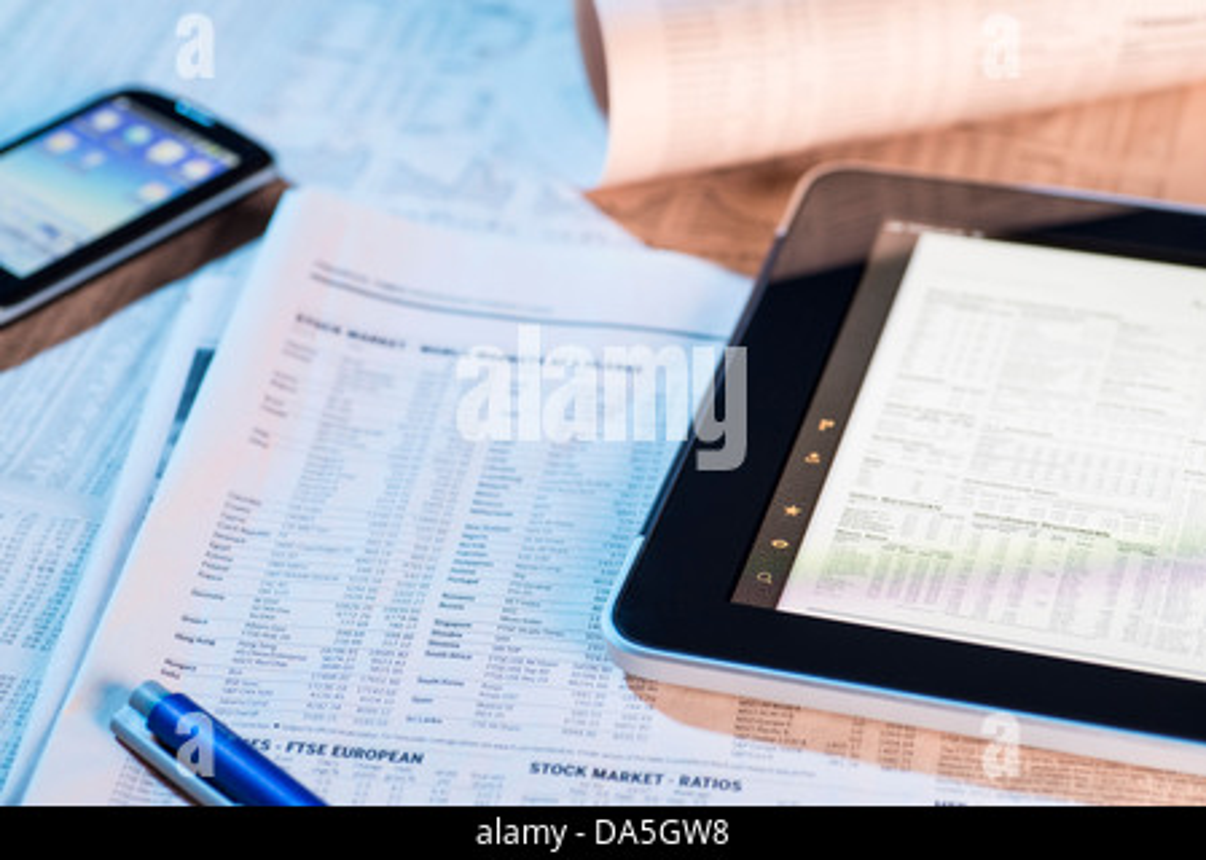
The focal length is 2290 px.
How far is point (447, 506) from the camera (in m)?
0.520
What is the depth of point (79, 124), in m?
0.614
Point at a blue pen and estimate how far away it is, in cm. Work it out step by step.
Position in the image: (202, 753)
Edge pixels: (122, 708), (323, 804)
Size in the image = √((323 - 122)² + (804 - 708)²) = 223 px
Physical size ≈ 4.5 cm
Depth = focal length × physical size / size in the image = 2290 × 4.5 / 223 = 46.2 cm
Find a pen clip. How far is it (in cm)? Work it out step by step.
Position in the image: (162, 759)
Edge pixels: (114, 716), (235, 804)
Size in the image = √((235 - 114)² + (804 - 716)²) = 150 px
Physical size ≈ 3.0 cm
Depth = focal length × physical size / size in the image = 2290 × 3.0 / 150 = 45.8 cm
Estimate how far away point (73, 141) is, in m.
0.606
